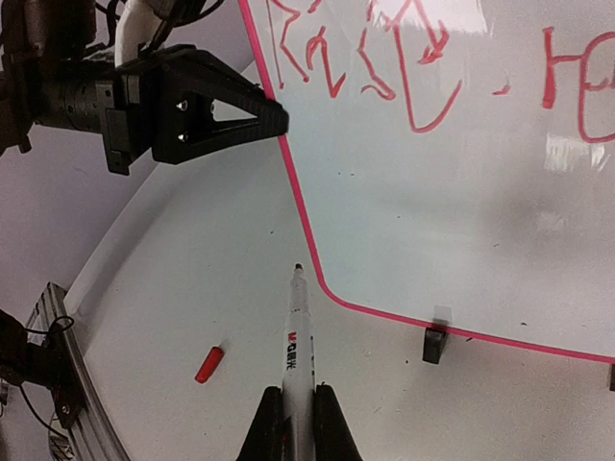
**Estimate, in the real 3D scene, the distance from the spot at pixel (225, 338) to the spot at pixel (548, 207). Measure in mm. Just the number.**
308

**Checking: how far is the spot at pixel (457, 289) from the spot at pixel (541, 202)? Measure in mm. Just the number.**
84

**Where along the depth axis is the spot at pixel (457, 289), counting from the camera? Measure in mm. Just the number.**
199

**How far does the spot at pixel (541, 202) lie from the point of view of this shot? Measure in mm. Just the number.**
136

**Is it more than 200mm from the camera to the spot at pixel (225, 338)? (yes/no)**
yes

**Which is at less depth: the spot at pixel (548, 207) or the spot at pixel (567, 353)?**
spot at pixel (548, 207)

